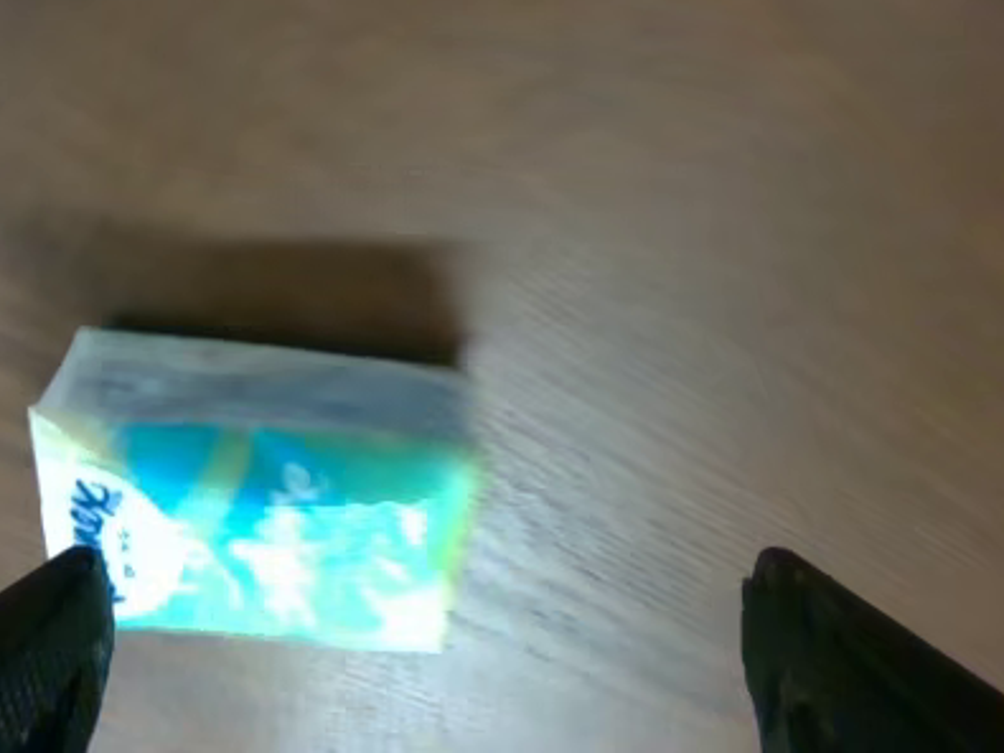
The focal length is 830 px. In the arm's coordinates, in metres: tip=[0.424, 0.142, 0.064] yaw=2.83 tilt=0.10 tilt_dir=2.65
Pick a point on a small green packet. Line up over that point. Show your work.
Small green packet: pixel (260, 492)
Going straight down, the gripper lands at: (386, 321)
Offset right in the image ~ -0.022 m
Offset up in the image ~ -0.013 m
Image right, in the arm's axes = (cos(yaw), sin(yaw)) = (cos(2.83), sin(2.83)) = (-0.952, 0.307)
Image up, in the arm's axes = (-sin(yaw), cos(yaw)) = (-0.307, -0.952)
Move = offset right * image right + offset up * image up = -0.022 * (-0.952, 0.307) + (-0.013) * (-0.307, -0.952) = (0.025, 0.006) m
Target = tip + move = (0.424, 0.142) + (0.025, 0.006) = (0.449, 0.148) m
Length of the move = sqrt(0.025**2 + 0.006**2) = 0.026 m
Lined up before moving (within 0.02 m)? 0.026 >= 0.02, so no
